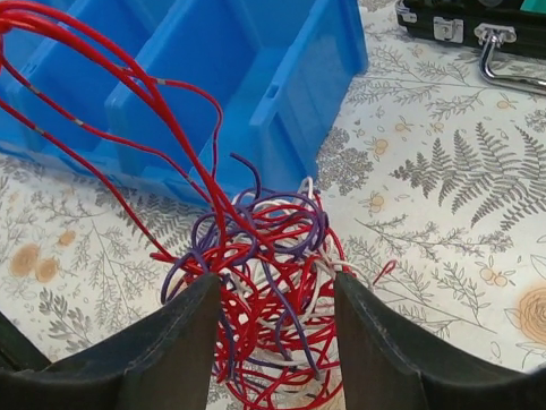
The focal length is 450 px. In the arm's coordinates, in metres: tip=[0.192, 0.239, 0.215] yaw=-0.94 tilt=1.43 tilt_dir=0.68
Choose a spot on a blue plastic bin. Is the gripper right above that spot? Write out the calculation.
Blue plastic bin: at (258, 27)
Spot straight below the gripper: (374, 394)
Error right in the picture: about -0.080 m
Error up in the picture: about 0.387 m
Picture right, in the arm's axes = (cos(yaw), sin(yaw)) = (cos(-0.94), sin(-0.94)) = (0.590, -0.808)
Picture up, in the arm's axes = (-sin(yaw), cos(yaw)) = (0.808, 0.590)
Move = error right * picture right + error up * picture up = -0.080 * (0.590, -0.808) + 0.387 * (0.808, 0.590) = (0.265, 0.293) m
Target = tip + move = (0.192, 0.239) + (0.265, 0.293) = (0.457, 0.532) m
Distance to move = sqrt(0.265^2 + 0.293^2) = 0.395 m
Lined up (within 0.02 m)? 0.395 >= 0.02, so no
